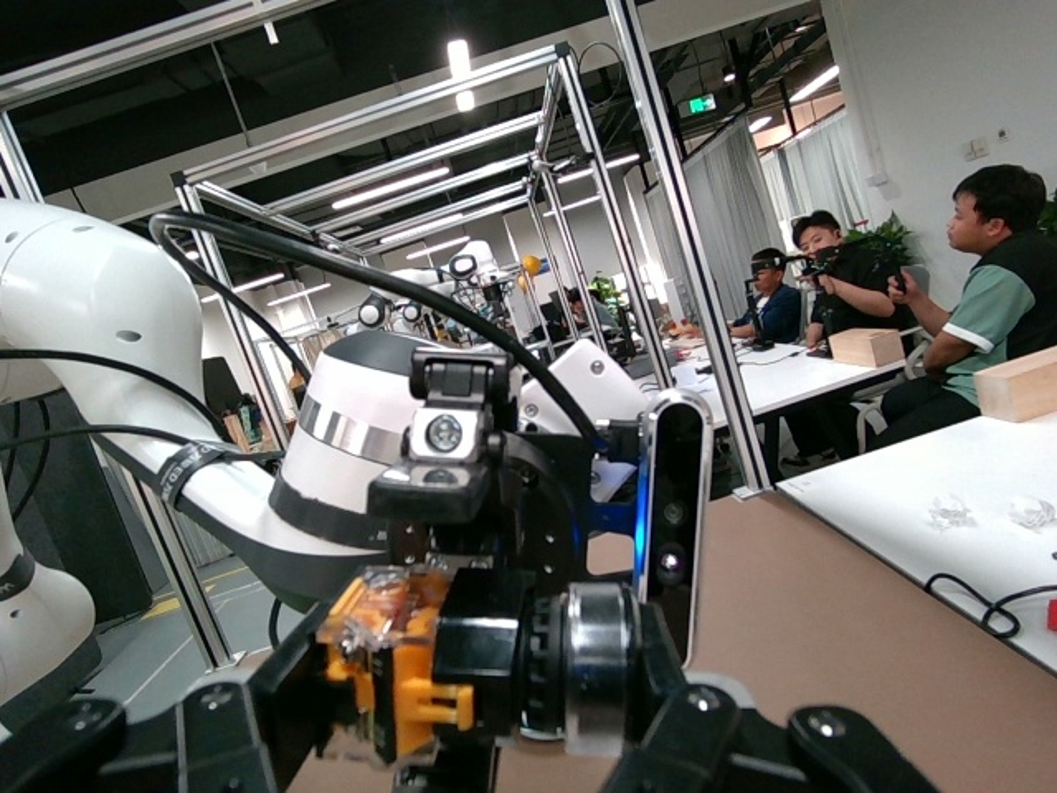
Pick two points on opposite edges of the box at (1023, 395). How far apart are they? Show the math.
Real size ≈ 11.7 cm
Opposite edges: (1013, 361), (1030, 418)
Size in pixels = √((1030 − 1013)² + (418 − 361)²) = 59 px
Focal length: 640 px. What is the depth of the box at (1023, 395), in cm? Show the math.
Depth = focal length × real size / size in pixels = 640 × 11.7 / 59 = 126.9 cm
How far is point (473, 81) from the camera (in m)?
1.73
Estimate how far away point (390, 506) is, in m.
0.16
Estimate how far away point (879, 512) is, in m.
1.06
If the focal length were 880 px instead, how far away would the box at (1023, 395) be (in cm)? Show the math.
Depth = focal length × real size / size in pixels = 880 × 11.7 / 59 = 174.5 cm
